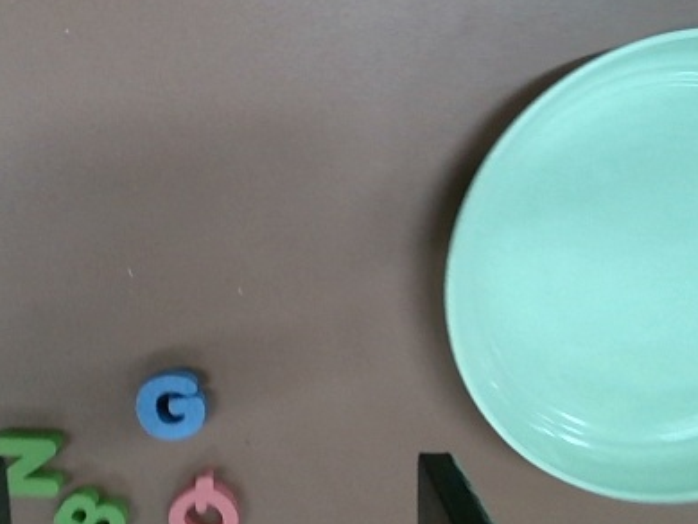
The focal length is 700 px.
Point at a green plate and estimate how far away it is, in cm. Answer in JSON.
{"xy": [650, 264], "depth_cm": 30.1}
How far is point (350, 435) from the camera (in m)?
0.321
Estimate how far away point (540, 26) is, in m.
0.284
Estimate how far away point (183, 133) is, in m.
0.295
